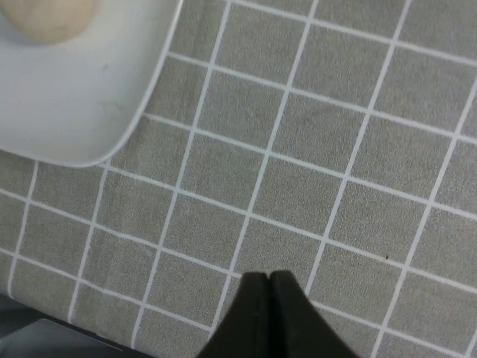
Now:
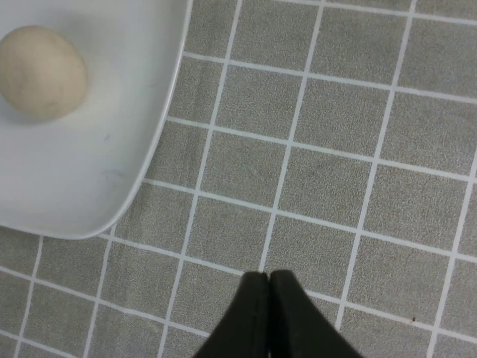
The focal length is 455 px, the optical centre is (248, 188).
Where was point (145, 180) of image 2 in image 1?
[143, 114]
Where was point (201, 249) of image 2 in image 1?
[194, 183]
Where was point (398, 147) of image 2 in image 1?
[391, 100]
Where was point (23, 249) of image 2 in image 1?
[18, 172]
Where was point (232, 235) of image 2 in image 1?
[226, 172]
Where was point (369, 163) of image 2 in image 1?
[362, 114]
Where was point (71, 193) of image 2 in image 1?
[67, 119]
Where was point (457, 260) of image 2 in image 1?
[432, 208]
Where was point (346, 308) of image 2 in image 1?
[327, 245]
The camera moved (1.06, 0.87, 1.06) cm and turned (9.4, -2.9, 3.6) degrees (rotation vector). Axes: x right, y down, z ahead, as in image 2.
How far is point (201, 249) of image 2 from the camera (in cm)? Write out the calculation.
In image 1: (194, 183)
Lens distortion: small
With the camera's turn undone = (194, 183) rotated by (-9.4, 2.9, -3.6) degrees = (219, 261)
Disparity in x = 219 − 201 = 18 px
Pixels from centre = 219 − 248 = -29 px
Depth = (focal length × move right − pixels from centre × move ahead) / disparity = (455 × 1.06 − (-29) × 1.06) / 18 = (482.3 − (-30.74)) / 18 = 513.04 / 18 = 28.5 cm
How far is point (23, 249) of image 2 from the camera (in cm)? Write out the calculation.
In image 1: (18, 172)
Lens distortion: small
With the camera's turn undone = (18, 172) rotated by (-9.4, 2.9, -3.6) degrees = (46, 260)
Disparity in x = 46 − 23 = 23 px
Pixels from centre = 46 − 248 = -202 px
Depth = (focal length × move right − pixels from centre × move ahead) / disparity = (455 × 1.06 − (-202) × 1.06) / 23 = (482.3 − (-214.12)) / 23 = 696.42 / 23 = 30.3 cm
